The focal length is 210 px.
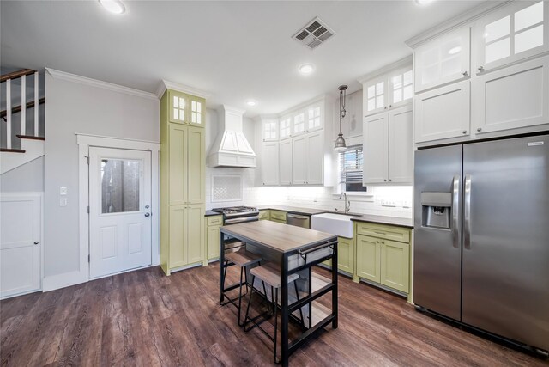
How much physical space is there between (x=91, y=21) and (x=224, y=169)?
2.93m

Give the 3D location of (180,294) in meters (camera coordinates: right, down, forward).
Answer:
(-1.24, 1.46, 2.79)

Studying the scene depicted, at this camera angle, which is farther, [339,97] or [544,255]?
[339,97]

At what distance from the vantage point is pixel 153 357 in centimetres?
178

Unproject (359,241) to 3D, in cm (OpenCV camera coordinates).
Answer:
(122, 82, 302)

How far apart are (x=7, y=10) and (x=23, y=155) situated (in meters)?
1.71

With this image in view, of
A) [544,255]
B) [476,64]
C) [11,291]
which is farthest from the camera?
[11,291]

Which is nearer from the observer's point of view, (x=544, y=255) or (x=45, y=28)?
(x=544, y=255)

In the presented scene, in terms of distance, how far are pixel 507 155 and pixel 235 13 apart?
2.75m

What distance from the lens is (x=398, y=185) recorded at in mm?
2889

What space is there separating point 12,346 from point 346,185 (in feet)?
14.6

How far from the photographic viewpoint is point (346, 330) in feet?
6.88

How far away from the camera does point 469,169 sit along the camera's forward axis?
6.58 ft

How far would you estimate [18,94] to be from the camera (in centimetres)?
294

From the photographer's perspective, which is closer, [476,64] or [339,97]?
[476,64]

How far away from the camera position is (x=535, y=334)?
1.72 meters

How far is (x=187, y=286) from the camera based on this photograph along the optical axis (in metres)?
3.00

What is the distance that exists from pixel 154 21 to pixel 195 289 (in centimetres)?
317

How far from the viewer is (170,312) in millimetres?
2406

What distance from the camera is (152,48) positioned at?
97.8 inches

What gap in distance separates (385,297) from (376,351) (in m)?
0.99

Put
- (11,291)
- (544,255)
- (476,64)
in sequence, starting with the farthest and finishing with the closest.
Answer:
(11,291), (476,64), (544,255)

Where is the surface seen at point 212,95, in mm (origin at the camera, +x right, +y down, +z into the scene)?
(-1120, -1576, 3812)
